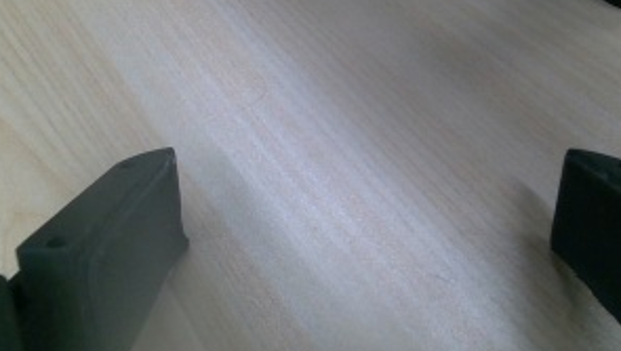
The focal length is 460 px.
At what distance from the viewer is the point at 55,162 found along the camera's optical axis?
11.4cm

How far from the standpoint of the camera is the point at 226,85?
0.399 ft

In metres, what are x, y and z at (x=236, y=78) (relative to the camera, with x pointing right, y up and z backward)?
(-0.020, 0.026, -0.122)

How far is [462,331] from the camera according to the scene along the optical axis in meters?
0.09

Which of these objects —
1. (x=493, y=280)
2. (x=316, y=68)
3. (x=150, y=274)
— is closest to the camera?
(x=150, y=274)

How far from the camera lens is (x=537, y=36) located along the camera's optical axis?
4.89 inches

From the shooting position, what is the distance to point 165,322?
97 millimetres

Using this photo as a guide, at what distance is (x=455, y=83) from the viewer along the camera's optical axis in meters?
0.12

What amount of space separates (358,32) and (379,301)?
74 mm

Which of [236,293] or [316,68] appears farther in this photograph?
[316,68]

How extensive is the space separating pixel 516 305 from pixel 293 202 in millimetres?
52

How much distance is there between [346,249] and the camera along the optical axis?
0.10m

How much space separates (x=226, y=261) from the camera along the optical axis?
0.334 ft

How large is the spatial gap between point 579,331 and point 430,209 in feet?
0.12

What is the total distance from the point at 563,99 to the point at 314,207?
7.1 centimetres

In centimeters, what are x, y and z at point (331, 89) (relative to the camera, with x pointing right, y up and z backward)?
(0.6, 2.3, -12.0)

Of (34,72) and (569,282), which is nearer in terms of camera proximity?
(569,282)

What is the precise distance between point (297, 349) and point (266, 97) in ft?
0.20

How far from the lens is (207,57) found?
0.13 metres

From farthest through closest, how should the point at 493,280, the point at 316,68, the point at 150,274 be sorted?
the point at 316,68, the point at 493,280, the point at 150,274

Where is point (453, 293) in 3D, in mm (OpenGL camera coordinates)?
(30, -25, -97)

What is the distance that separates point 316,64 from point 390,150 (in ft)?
0.11

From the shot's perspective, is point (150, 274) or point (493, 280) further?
point (493, 280)
